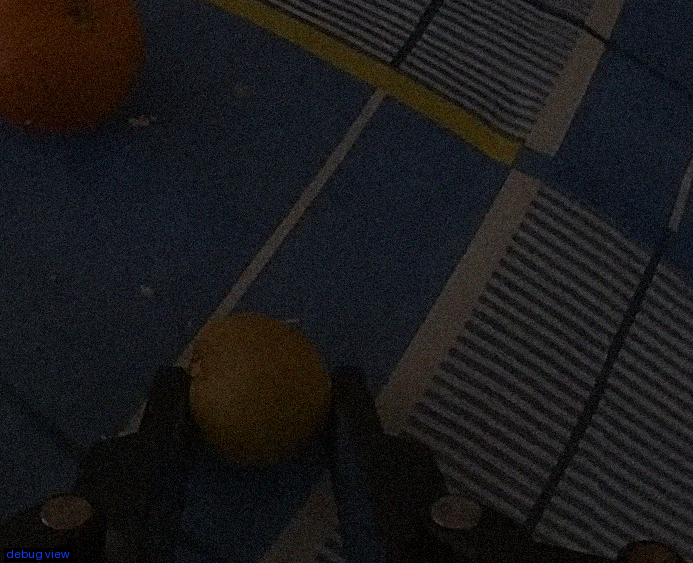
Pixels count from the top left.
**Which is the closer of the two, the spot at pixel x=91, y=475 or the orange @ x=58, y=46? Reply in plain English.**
The spot at pixel x=91, y=475, I think.

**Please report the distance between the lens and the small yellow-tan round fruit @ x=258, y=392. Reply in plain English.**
About 10.4 centimetres from the camera.

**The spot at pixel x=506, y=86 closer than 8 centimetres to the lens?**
nope

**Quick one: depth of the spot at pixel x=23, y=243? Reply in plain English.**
Roughly 13.3 centimetres from the viewpoint.

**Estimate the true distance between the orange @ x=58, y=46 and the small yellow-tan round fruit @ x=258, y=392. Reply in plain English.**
8.0 centimetres

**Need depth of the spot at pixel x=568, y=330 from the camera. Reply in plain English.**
13.6 centimetres or so.

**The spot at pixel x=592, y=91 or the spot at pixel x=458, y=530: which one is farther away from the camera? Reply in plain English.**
Looks like the spot at pixel x=592, y=91.

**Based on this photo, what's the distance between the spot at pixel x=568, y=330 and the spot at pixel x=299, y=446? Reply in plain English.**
I get 6.4 centimetres.

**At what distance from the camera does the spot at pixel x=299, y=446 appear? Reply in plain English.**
Depth: 10.9 centimetres.

